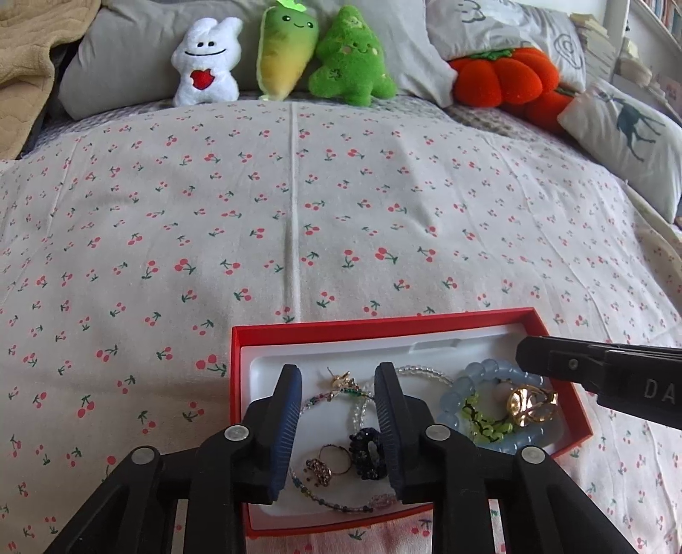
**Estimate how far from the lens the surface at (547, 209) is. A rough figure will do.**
Looks like 356 millimeters.

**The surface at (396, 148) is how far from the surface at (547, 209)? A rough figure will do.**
My estimate is 225 millimeters.

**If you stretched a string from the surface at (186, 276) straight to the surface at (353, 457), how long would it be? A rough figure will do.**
176 millimeters

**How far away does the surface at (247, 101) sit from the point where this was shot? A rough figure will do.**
Maybe 370 millimeters.

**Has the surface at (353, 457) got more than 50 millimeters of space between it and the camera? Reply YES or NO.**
YES

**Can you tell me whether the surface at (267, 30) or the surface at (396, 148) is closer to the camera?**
It looks like the surface at (396, 148) is nearer.

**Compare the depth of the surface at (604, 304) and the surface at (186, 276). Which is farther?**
Farther: the surface at (604, 304)

